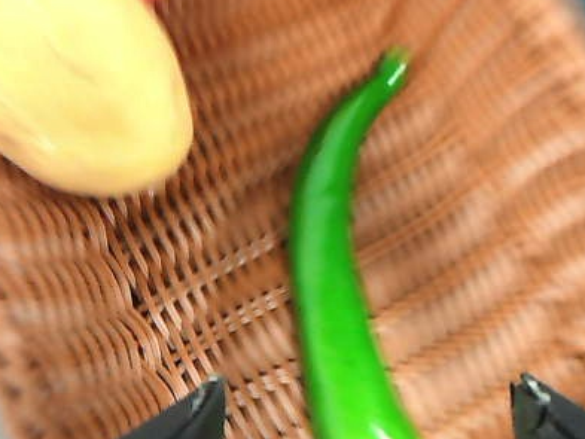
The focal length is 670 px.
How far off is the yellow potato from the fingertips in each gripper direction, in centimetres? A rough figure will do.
left by 9 centimeters, up by 6 centimeters and forward by 8 centimeters

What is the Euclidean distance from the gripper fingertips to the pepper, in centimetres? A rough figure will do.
8 centimeters

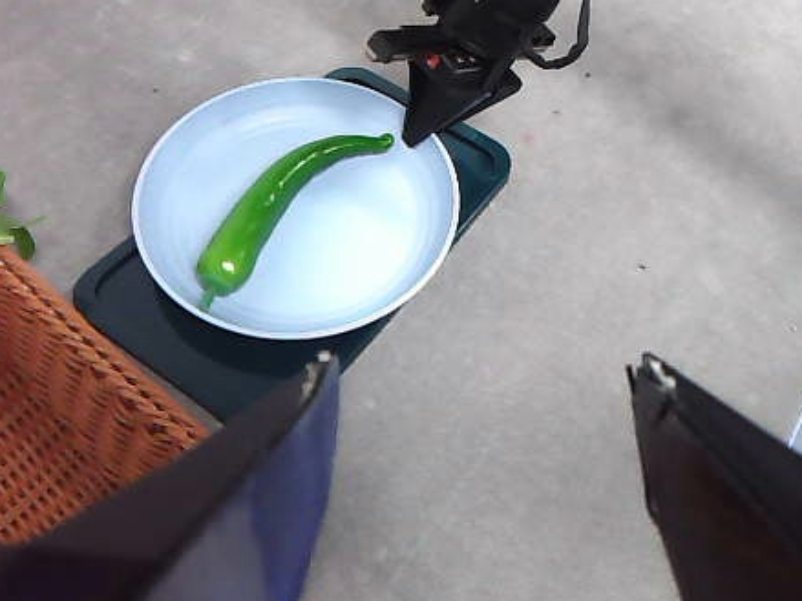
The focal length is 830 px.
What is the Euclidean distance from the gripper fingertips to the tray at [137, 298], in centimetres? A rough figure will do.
42 centimeters

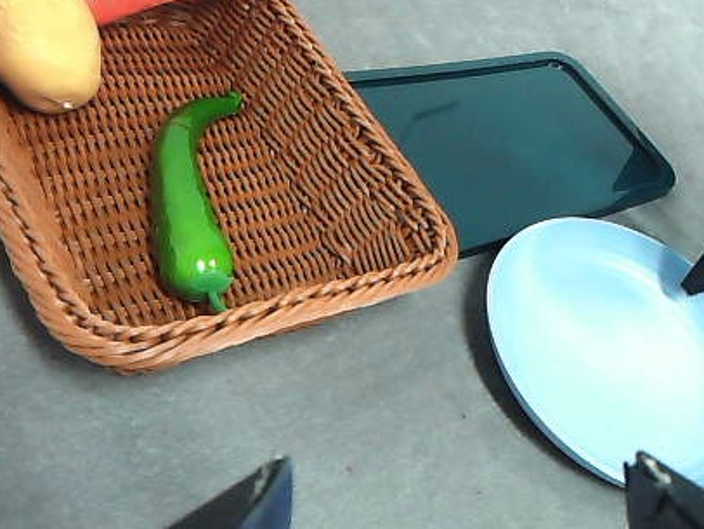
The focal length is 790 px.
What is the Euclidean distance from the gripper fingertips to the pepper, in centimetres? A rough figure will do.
28 centimeters

